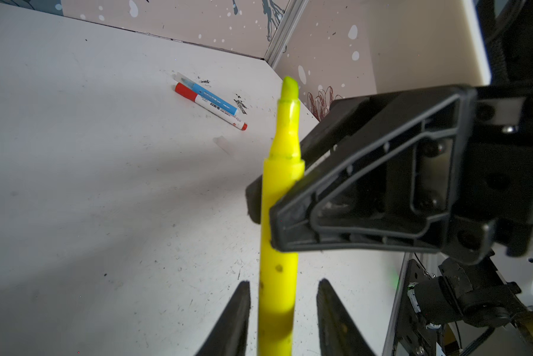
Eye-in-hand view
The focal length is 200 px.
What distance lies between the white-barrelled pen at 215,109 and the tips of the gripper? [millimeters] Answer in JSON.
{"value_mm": 370}
